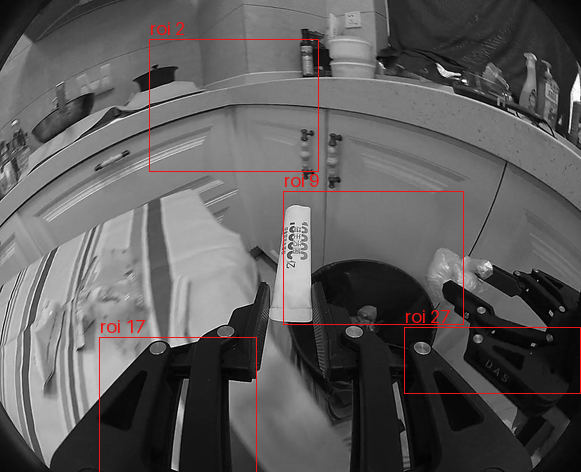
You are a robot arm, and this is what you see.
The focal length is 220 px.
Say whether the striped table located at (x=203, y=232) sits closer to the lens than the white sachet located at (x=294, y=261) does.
No
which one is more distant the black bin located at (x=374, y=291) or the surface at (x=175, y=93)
surface at (x=175, y=93)
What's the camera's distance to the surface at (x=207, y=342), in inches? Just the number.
2.7
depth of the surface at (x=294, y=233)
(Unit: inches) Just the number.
6.1
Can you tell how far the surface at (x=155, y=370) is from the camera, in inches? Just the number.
2.0
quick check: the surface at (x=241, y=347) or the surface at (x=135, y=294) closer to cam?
surface at (x=241, y=347)
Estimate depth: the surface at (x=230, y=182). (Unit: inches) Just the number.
30.8
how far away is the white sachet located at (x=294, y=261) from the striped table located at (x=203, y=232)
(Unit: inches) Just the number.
7.4
